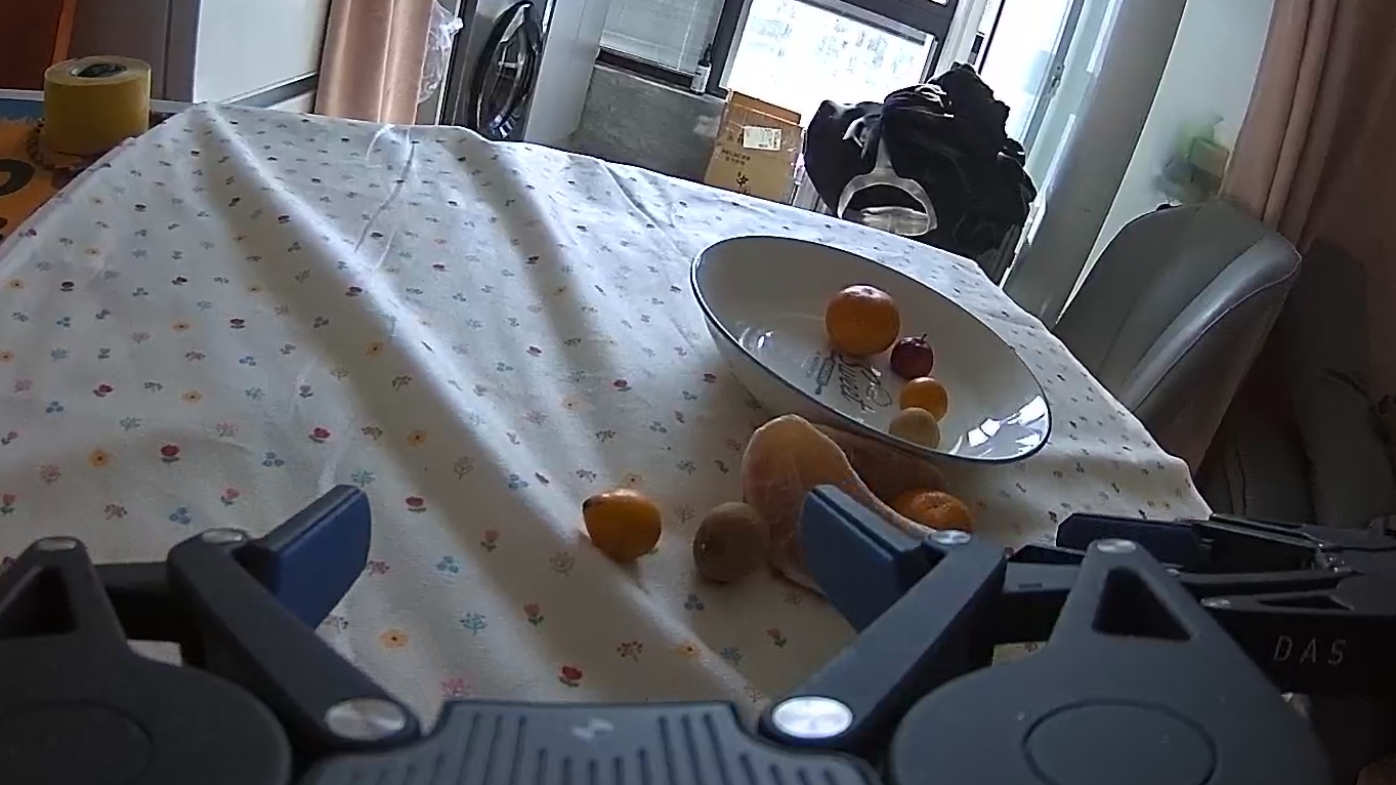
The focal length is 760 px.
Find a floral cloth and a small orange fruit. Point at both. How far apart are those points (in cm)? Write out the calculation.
Floral cloth: pixel (258, 313), depth ~ 32.2 cm
Small orange fruit: pixel (861, 318), depth ~ 40.1 cm
Difference in the image plane ~ 30.0 cm
Depth difference = 40.1 - 32.2 = 7.9 cm
Straight-line distance = sqrt(difference in the image plane**2 + depth difference**2) = sqrt(30.0**2 + 7.9**2) = 31.0 cm
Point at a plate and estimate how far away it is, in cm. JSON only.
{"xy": [759, 290], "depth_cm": 42.4}
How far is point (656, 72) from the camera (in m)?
2.930
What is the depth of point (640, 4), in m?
2.863
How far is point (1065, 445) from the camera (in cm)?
39.5
